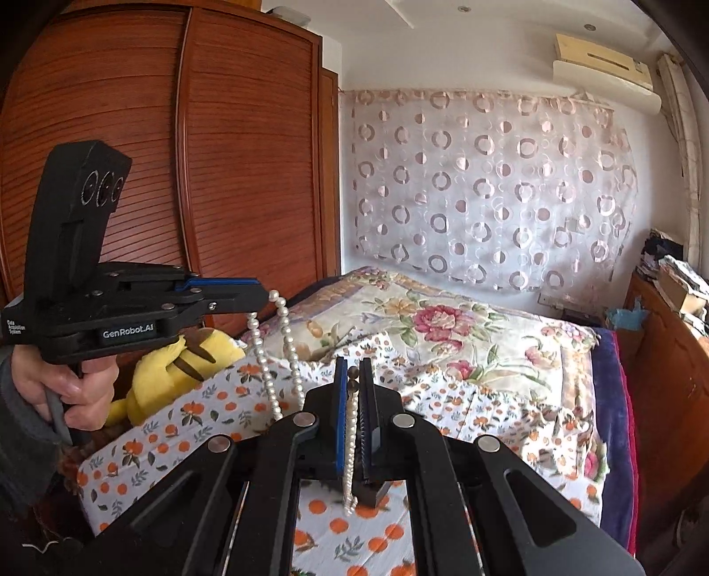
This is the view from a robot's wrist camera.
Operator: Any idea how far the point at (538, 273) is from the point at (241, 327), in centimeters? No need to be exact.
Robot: ~193 cm
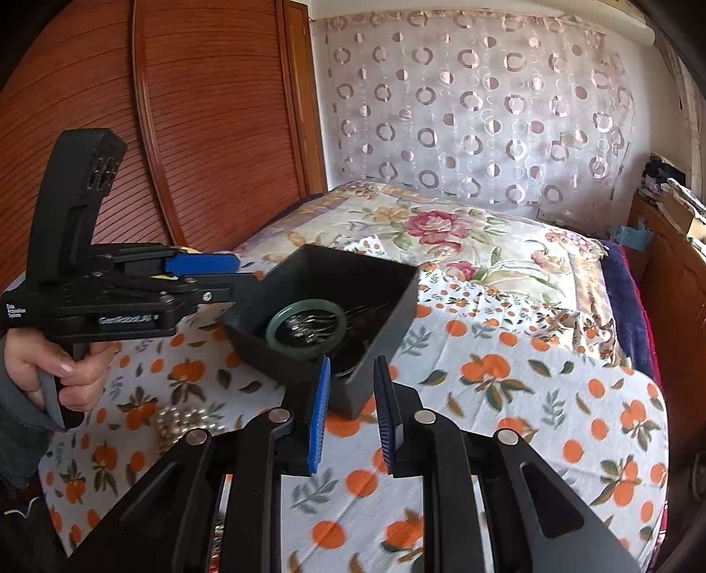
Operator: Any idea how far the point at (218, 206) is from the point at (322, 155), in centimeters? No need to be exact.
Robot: ~149 cm
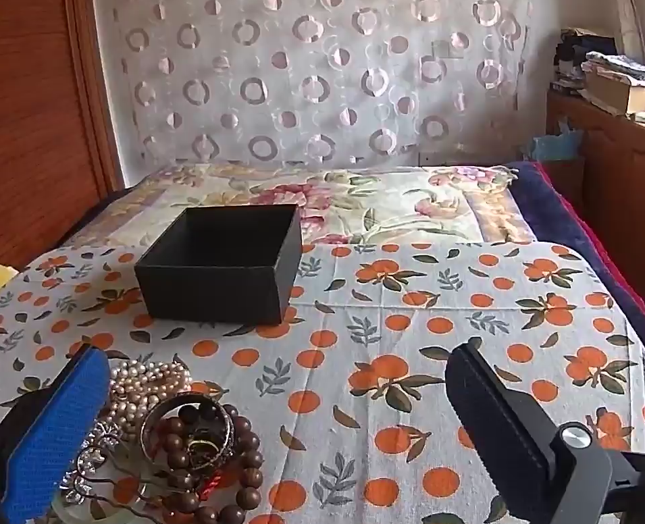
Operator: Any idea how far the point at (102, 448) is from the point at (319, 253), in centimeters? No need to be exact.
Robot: ~29 cm
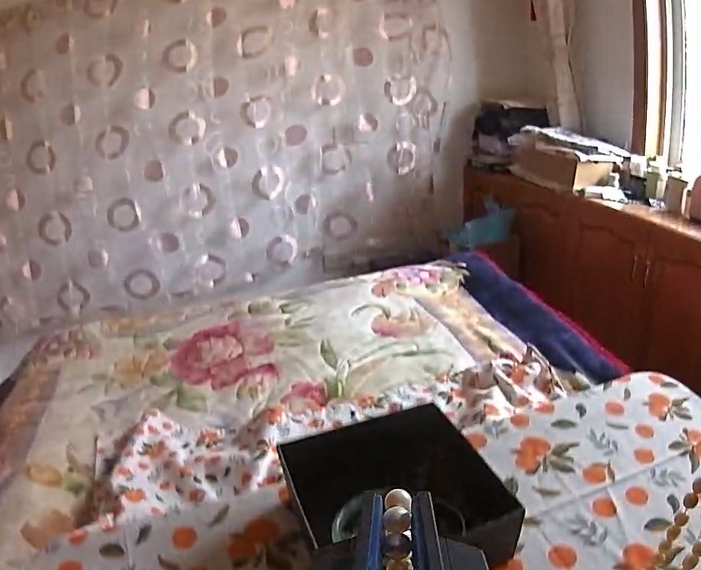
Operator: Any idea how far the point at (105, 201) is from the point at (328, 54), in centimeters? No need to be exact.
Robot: ~112 cm
